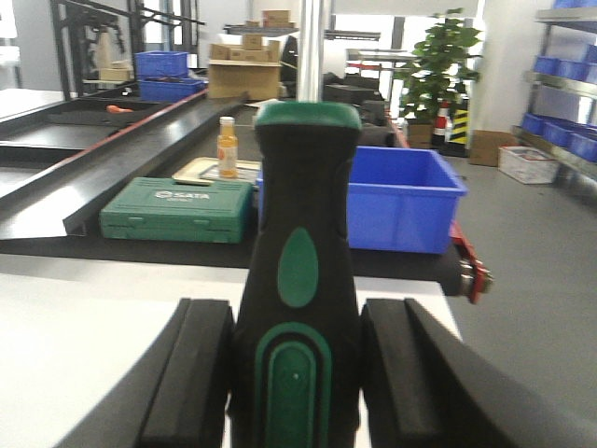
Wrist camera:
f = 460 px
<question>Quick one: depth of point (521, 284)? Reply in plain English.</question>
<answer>Close to 2.50 meters.</answer>
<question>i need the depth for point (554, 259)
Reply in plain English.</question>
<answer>2.78 meters, roughly.</answer>
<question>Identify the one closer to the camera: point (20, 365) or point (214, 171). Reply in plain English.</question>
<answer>Point (20, 365) is the nearer one.</answer>
